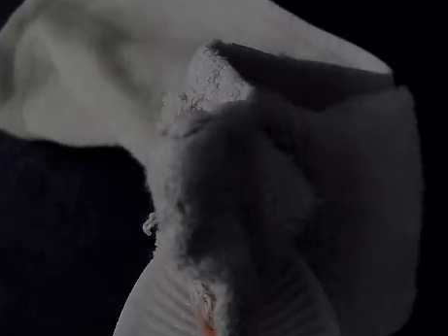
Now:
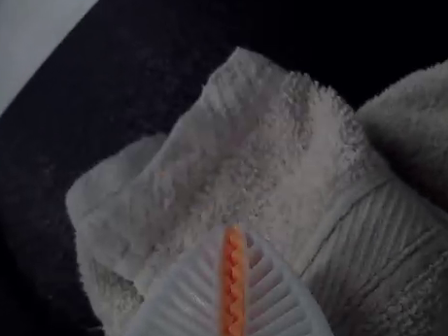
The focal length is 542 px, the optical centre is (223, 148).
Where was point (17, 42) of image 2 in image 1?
out of view
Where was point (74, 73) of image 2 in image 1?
out of view
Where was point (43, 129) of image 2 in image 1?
out of view
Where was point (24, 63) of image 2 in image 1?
out of view
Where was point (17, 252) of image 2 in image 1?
out of view
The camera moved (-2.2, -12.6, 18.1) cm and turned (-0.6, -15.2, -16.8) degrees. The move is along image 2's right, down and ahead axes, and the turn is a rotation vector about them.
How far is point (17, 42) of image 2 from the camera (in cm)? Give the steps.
In image 1: out of view, so can't triangulate
Estimated depth: about 55.3 cm
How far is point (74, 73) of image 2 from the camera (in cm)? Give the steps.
In image 1: out of view, so can't triangulate
Estimated depth: about 38.3 cm
